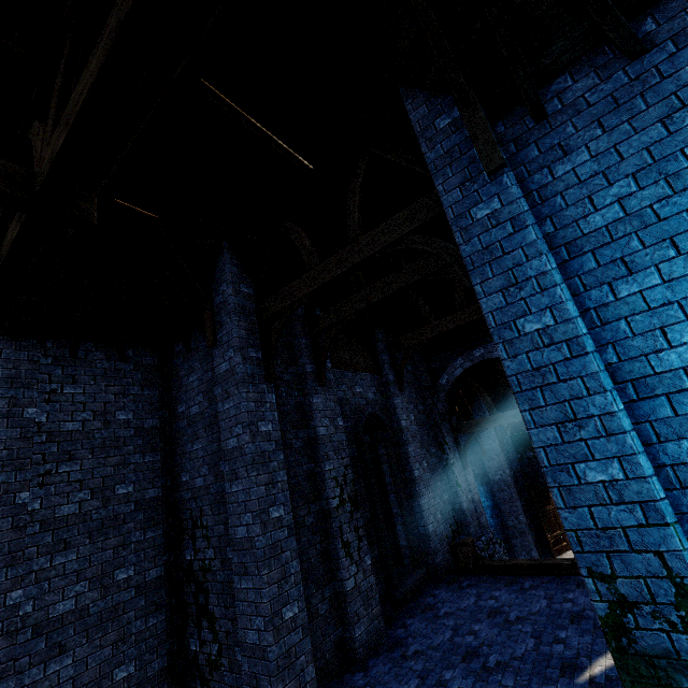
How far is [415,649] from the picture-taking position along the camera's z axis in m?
6.38

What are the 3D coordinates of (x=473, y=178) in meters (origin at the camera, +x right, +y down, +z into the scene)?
(1.58, -2.01, 4.20)

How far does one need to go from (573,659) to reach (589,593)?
11.9 ft

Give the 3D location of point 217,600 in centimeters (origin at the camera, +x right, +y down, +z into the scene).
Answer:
(-236, 479, 643)

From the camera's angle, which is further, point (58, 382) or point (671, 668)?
point (58, 382)

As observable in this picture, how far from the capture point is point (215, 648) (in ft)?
20.6

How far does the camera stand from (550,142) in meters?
3.99

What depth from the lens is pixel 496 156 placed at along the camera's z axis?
397cm

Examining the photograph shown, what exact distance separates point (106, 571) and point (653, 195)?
9.99m

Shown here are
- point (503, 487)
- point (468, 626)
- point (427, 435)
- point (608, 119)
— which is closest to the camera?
point (608, 119)

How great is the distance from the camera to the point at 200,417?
761 cm

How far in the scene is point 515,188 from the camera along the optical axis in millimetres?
3896

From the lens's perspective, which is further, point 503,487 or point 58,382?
point 503,487

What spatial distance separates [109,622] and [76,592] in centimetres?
84

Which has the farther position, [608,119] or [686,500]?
[608,119]

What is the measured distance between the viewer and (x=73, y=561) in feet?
20.4

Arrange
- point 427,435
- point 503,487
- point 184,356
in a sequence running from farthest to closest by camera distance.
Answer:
point 503,487, point 427,435, point 184,356

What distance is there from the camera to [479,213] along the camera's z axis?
4.09m

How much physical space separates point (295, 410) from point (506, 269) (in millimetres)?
5364

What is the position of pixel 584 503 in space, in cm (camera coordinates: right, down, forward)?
(219, 145, 313)

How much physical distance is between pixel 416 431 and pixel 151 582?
308 inches

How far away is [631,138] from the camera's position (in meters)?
3.53

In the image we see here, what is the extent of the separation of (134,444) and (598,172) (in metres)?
9.33
